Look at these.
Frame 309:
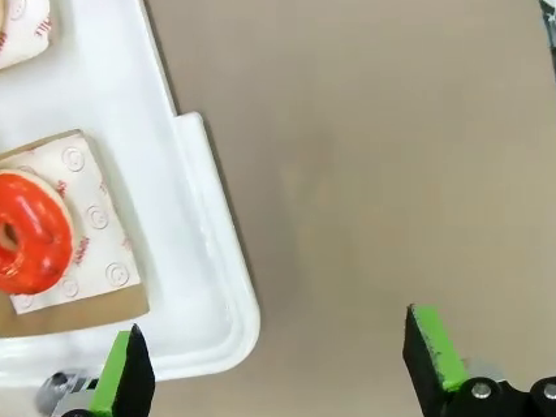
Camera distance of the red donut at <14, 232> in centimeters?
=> 29.9
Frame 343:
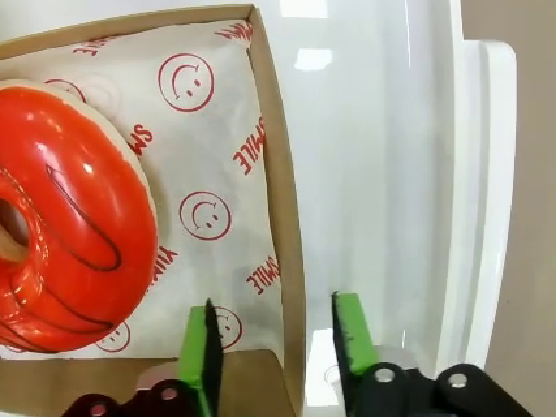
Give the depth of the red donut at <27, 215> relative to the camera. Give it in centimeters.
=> 12.0
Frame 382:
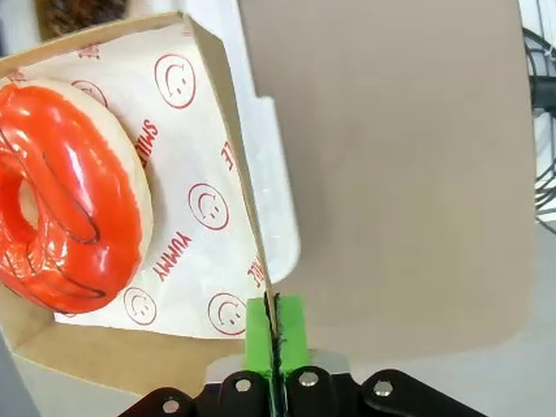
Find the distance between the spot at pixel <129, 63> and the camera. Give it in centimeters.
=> 14.8
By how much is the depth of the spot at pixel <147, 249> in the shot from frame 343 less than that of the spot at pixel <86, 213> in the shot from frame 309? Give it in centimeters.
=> 18.0
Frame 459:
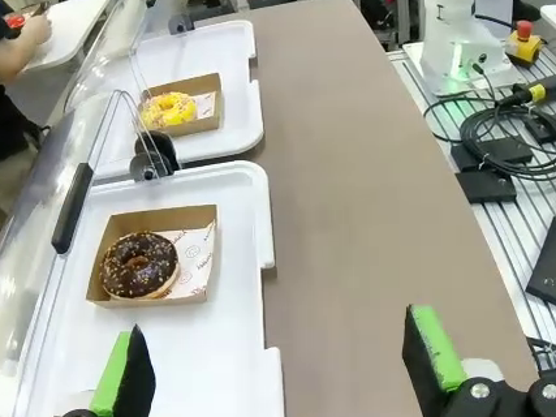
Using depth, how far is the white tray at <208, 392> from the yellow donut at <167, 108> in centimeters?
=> 48.4
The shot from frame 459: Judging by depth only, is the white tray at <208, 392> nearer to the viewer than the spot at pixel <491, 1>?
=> yes
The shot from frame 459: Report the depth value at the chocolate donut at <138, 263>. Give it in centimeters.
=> 51.8
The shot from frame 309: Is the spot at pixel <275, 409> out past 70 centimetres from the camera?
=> no
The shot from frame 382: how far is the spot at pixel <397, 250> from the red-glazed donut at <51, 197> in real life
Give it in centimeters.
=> 38.0
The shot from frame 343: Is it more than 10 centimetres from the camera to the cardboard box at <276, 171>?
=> yes
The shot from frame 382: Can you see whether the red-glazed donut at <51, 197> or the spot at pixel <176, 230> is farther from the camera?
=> spot at pixel <176, 230>
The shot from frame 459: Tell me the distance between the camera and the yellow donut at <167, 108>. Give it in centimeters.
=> 74.7
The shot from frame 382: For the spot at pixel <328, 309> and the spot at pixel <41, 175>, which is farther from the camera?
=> spot at pixel <328, 309>
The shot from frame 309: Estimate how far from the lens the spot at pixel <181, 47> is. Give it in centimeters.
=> 28.4
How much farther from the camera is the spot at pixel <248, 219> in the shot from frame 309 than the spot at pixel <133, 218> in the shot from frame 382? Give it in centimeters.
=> 16.9
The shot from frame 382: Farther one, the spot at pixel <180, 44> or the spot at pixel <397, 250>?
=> spot at pixel <397, 250>
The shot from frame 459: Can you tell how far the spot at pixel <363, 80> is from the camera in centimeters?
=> 77.2
